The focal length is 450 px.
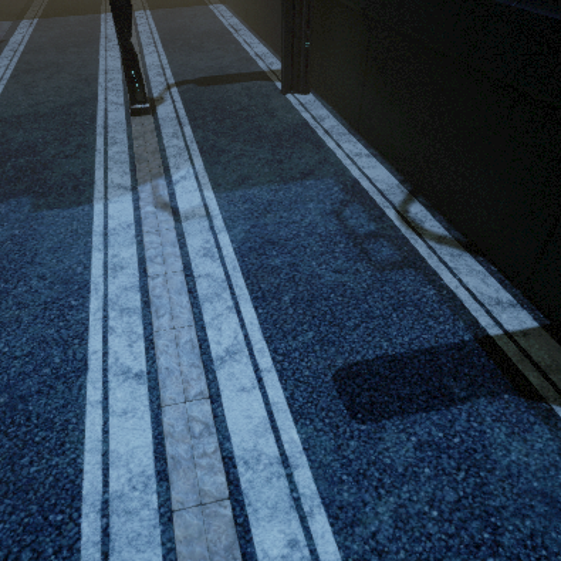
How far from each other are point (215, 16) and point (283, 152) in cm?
1465

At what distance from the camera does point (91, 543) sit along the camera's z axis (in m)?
3.71

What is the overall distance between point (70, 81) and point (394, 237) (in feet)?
39.4

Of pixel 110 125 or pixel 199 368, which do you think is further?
pixel 110 125

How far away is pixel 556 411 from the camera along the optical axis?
4991 millimetres

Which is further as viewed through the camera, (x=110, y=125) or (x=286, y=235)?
(x=110, y=125)

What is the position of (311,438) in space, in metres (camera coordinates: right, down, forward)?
(0.33, 1.68, 4.65)

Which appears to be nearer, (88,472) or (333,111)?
(88,472)

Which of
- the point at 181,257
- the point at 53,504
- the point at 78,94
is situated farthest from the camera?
the point at 78,94

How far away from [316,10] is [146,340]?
10.5 m

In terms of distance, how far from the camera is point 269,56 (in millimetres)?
16490

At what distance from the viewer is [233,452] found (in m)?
4.52

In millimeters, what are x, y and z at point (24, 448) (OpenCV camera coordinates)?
(-2718, 1782, 4468)

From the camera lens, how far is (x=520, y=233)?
21.3 feet

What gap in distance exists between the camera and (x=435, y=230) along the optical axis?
25.9ft

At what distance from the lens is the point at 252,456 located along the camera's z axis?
176 inches

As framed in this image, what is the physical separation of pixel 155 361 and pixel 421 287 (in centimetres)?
386

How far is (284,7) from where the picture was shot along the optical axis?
40.0 feet

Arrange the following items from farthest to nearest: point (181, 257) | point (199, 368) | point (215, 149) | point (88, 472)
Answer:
1. point (215, 149)
2. point (181, 257)
3. point (199, 368)
4. point (88, 472)

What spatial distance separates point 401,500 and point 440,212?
5559 mm

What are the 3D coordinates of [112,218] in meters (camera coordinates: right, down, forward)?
(-3.02, -1.07, 8.20)

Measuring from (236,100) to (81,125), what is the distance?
411 centimetres

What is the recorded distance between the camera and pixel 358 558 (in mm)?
3686
